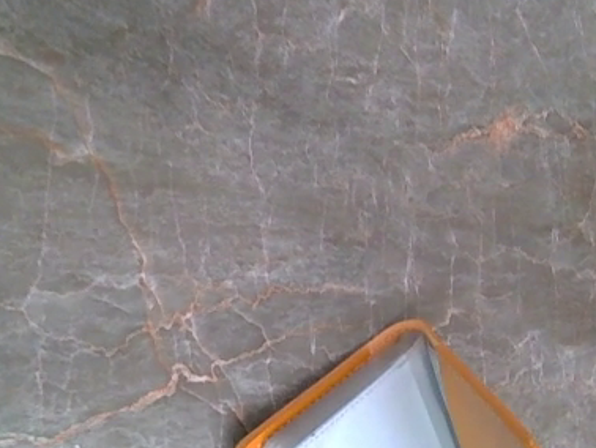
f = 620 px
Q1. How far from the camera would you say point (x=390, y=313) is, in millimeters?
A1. 213 mm

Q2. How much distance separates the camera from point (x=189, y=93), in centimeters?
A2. 17.5 cm

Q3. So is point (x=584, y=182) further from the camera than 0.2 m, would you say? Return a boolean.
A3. true

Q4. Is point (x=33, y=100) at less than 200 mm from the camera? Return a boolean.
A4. true

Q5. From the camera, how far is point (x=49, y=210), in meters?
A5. 0.155 m

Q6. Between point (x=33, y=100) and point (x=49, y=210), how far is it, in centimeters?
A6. 2.7 cm

